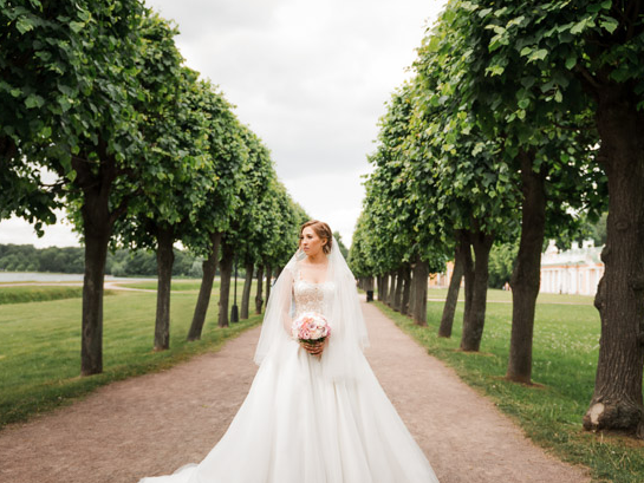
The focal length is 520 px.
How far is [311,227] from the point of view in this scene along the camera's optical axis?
222 inches

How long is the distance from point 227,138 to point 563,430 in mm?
14246

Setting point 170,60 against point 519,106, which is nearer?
point 519,106

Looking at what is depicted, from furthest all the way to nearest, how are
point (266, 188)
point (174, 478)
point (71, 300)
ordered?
1. point (71, 300)
2. point (266, 188)
3. point (174, 478)

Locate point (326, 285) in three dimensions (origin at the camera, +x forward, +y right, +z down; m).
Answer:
(5.53, 0.05, 0.46)

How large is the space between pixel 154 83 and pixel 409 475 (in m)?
10.5

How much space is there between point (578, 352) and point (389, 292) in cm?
2877

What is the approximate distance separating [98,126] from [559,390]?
10.4m

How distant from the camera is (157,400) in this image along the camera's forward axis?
983cm

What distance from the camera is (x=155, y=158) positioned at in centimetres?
1136

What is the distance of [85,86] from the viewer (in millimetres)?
7358

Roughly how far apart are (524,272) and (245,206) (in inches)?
538

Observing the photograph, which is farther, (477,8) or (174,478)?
(477,8)

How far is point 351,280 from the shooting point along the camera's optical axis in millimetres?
5729

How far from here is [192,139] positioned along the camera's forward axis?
43.1 feet

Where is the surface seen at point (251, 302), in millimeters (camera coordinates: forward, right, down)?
(52499, -7175, 6211)

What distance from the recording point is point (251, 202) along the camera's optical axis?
2282 centimetres

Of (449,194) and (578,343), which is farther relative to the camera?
(578,343)

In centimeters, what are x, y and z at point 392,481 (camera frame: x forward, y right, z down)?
(495, 67, 228)

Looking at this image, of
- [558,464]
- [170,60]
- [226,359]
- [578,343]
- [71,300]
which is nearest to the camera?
[558,464]

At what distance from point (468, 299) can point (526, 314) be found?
4.85 meters

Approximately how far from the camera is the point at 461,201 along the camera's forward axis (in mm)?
13562

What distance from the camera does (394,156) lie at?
18.9 meters
